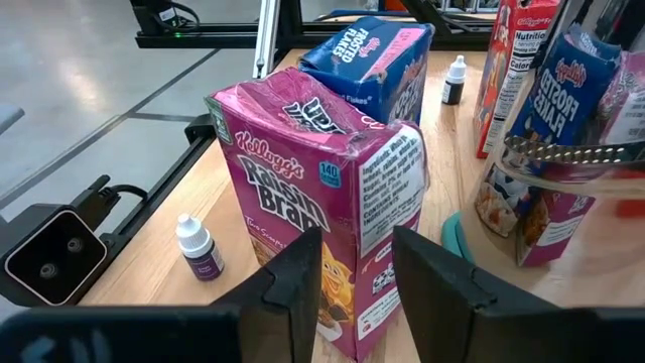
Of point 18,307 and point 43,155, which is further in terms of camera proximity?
point 43,155

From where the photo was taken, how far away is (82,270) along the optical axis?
0.647ft

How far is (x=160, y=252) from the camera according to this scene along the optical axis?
225mm

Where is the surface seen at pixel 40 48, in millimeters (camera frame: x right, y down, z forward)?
(-2849, -1345, 3261)

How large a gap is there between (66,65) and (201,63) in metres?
1.349

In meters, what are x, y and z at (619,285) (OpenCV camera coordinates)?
(0.129, 0.045, 0.142)

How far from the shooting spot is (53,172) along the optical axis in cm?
174.9

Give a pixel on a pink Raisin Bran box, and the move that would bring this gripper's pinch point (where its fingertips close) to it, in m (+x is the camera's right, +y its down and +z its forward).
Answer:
(323, 202), offset (-0.011, -0.012, -0.004)

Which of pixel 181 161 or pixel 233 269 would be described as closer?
pixel 233 269

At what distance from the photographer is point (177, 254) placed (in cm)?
22.2

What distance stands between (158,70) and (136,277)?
3.077 m

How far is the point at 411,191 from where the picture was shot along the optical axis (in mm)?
113

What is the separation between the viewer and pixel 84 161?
1.802 meters

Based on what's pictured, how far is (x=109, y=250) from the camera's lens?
0.737 feet

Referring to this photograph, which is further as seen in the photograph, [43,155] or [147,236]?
[43,155]

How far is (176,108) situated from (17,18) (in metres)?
3.191

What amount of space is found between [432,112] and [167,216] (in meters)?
0.269

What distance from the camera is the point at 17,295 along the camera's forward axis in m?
0.171
